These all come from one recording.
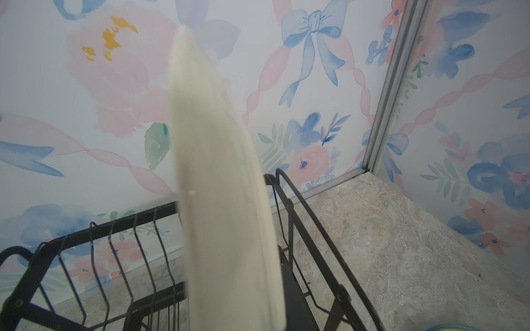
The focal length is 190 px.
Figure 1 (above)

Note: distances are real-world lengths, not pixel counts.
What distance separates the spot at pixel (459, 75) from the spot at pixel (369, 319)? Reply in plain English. Around 53.7 centimeters.
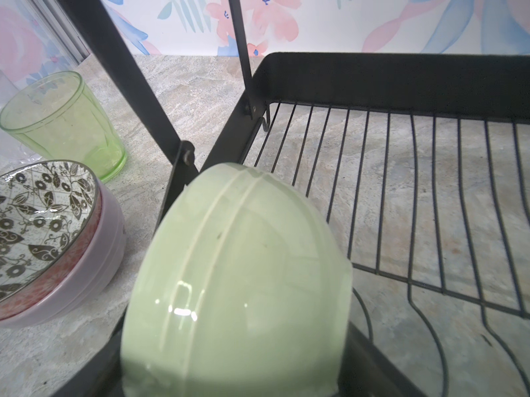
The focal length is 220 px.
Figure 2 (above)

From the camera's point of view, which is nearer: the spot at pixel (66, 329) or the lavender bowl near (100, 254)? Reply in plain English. The lavender bowl near (100, 254), I think.
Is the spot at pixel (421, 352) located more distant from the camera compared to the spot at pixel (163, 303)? Yes
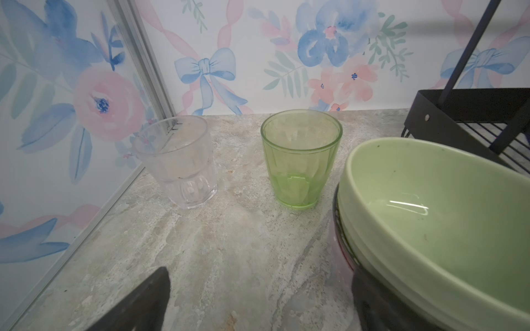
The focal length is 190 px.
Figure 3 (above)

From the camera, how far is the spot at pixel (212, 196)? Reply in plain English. Its depth is about 25.8 centimeters.
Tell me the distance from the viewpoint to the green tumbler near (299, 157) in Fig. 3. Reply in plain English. 16.7 centimeters.
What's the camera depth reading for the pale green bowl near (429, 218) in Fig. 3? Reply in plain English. About 14.6 centimeters.
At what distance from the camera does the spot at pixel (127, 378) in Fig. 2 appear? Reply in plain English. The camera is 6.2 centimeters from the spot at pixel (127, 378) in Fig. 2.
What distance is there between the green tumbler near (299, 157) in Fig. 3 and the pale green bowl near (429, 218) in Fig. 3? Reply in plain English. It comes to 11.1 centimeters.
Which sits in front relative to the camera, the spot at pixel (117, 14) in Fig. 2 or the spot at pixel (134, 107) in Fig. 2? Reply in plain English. The spot at pixel (134, 107) in Fig. 2 is nearer the lens.
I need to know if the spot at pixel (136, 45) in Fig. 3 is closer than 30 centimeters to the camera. No
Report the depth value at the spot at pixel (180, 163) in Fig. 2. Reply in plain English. It's roughly 11.0 centimeters from the lens.
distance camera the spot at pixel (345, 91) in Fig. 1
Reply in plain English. About 45.6 centimeters.
